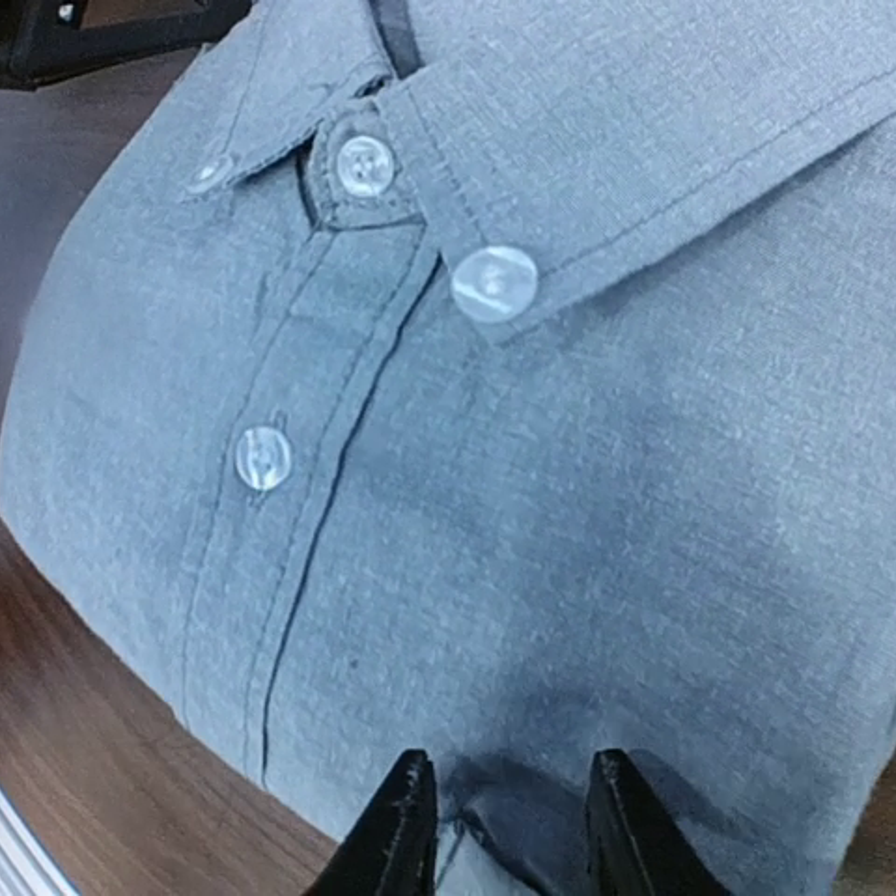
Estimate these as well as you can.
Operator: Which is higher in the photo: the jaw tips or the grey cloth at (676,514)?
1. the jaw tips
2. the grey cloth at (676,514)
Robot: 2
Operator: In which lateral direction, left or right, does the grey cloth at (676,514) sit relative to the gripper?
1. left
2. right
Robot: 2
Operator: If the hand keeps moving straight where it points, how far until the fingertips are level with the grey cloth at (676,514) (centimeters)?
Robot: 1.6 centimeters
